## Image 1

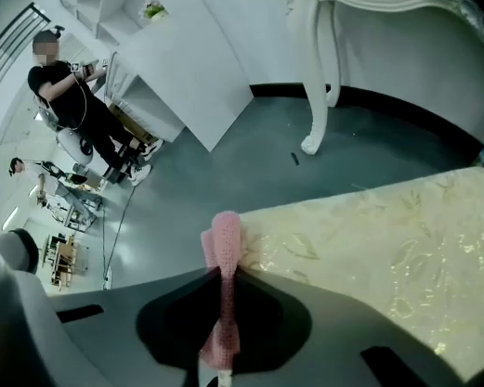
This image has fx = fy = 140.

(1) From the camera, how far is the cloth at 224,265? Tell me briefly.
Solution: Approximately 3.8 inches.
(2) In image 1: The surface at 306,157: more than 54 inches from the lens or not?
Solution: No
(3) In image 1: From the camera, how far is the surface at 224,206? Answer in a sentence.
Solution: I'd estimate 26.3 inches.
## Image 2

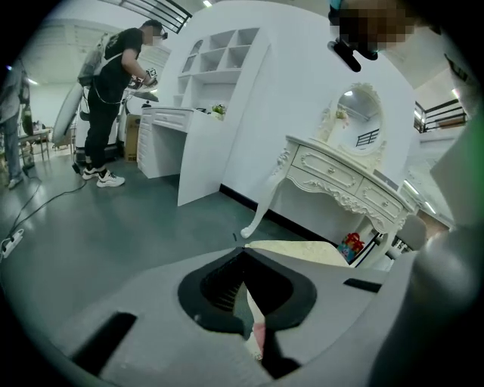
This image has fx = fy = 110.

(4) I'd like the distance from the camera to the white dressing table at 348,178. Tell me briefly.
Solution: Looks like 18.7 inches.
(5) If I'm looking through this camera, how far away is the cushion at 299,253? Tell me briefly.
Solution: About 10.2 inches from the camera.
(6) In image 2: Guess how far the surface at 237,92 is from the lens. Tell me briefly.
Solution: About 32.1 inches from the camera.
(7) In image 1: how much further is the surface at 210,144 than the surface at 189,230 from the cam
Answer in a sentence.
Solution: The surface at 210,144 is 6.5 inches farther back.
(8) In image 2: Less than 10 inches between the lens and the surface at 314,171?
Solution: No
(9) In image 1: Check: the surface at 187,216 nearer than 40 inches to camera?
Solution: Yes
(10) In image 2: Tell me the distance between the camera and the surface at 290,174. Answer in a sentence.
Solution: The camera is 24.1 inches from the surface at 290,174.
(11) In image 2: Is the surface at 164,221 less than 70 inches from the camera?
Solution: Yes
